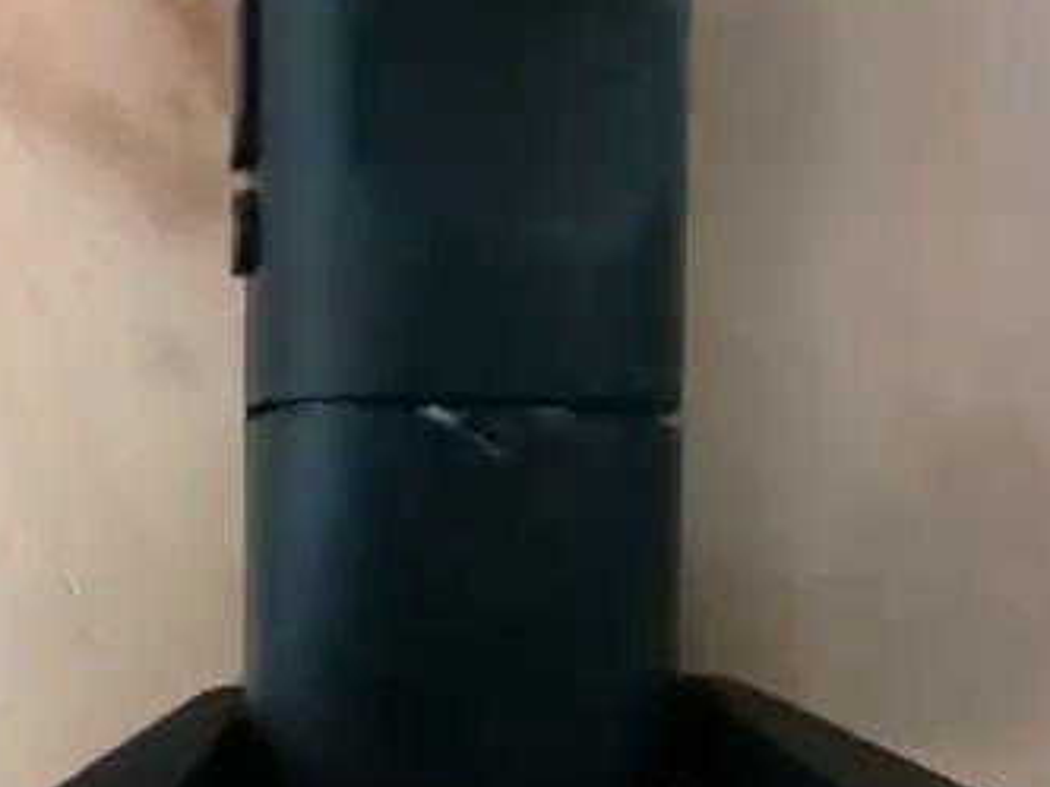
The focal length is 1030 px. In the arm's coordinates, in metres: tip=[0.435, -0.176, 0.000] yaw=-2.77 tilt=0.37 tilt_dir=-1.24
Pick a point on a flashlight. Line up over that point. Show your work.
Flashlight: at (463, 690)
Spot straight below the gripper: (476, 717)
Error right in the picture ≈ -0.004 m
Error up in the picture ≈ 0.007 m
Picture right, in the arm's axes = (cos(yaw), sin(yaw)) = (cos(-2.77), sin(-2.77)) = (-0.932, -0.363)
Picture up, in the arm's axes = (-sin(yaw), cos(yaw)) = (0.363, -0.932)
Move = error right × picture right + error up × picture up = -0.004 × (-0.932, -0.363) + 0.007 × (0.363, -0.932) = (0.006, -0.005) m
Target = tip + move = (0.435, -0.176) + (0.006, -0.005) = (0.441, -0.181) m
Distance to move = √(0.006² + (-0.005)²) = 0.008 m
Lined up already (within 0.02 m)? 0.008 < 0.02, so yes
